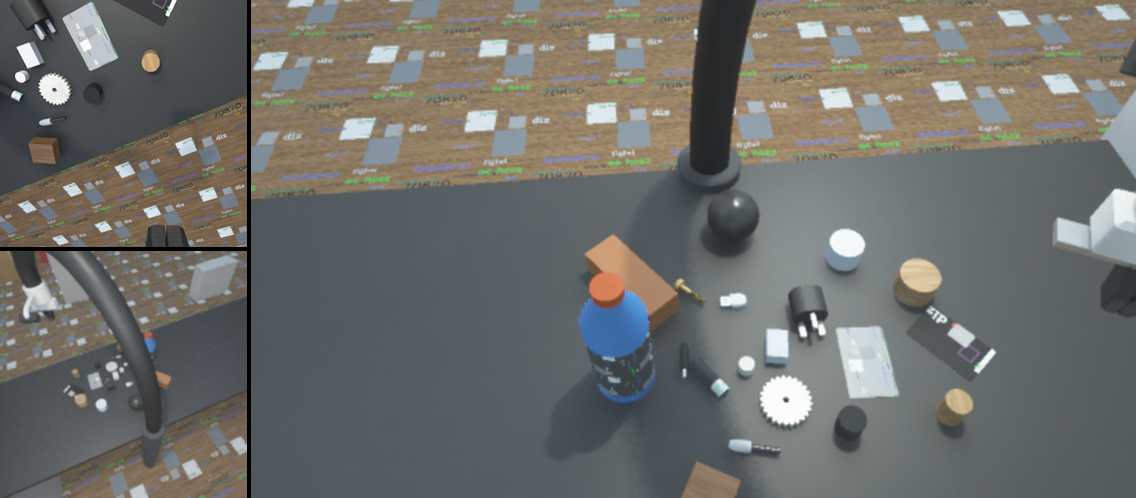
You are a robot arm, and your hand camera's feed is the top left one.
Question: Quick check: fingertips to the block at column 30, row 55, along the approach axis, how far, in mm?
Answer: 286 mm.

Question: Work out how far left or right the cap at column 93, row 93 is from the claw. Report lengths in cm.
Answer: Left: 9.7 cm.

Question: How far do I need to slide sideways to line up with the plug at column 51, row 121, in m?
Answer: Left: 0.186 m.

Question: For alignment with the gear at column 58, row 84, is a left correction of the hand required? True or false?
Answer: True.

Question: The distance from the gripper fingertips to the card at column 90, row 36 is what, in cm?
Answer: 32.5 cm.

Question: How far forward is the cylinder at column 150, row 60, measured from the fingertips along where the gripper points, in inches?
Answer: 10.5 in.

